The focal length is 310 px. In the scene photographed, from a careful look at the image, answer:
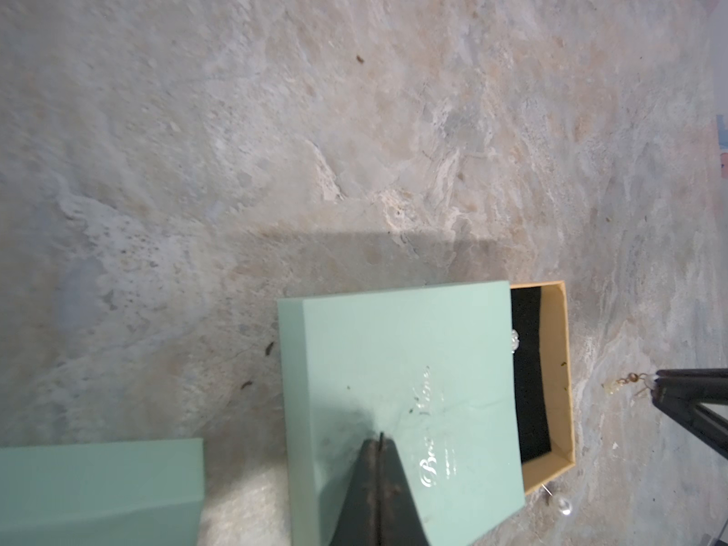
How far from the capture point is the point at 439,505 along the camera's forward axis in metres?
0.108

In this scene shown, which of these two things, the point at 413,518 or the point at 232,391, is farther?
the point at 232,391

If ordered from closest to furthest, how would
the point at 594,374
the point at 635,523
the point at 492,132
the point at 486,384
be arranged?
the point at 486,384
the point at 492,132
the point at 594,374
the point at 635,523

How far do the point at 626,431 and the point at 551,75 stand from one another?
0.910 feet

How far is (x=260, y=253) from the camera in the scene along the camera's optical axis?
0.389 ft

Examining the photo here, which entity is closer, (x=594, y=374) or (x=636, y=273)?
(x=594, y=374)

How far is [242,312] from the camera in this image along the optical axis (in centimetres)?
11.5

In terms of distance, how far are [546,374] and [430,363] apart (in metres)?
0.091

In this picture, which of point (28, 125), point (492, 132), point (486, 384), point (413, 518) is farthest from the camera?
point (492, 132)

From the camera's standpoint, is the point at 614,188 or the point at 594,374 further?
the point at 614,188

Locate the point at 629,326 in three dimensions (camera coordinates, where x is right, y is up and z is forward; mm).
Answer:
(236, -44, 258)

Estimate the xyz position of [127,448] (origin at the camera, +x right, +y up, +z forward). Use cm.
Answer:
(-7.0, -4.9, 9.4)

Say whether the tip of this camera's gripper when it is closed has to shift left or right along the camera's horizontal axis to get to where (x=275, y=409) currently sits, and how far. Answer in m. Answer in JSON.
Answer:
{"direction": "left", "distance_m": 0.038}

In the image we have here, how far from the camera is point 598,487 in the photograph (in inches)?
8.72

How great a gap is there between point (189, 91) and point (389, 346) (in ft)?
0.355

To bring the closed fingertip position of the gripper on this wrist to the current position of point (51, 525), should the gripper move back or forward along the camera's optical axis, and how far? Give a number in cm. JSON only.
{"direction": "back", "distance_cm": 3.1}

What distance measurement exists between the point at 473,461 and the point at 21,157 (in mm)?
173

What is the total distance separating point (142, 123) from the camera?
0.104m

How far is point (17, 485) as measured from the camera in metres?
0.072

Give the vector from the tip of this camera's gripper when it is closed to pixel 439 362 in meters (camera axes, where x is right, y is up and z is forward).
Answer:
(0.023, 0.020, 0.017)

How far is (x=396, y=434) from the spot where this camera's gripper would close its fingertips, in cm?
1.0

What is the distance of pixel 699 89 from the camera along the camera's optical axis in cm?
38.2

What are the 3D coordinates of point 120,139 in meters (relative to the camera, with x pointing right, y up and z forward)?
(-0.077, 0.040, 0.101)

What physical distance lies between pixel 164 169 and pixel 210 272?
1.37 inches

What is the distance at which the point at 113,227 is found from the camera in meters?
0.099

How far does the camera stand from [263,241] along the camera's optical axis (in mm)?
119

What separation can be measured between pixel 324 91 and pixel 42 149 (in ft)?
0.310
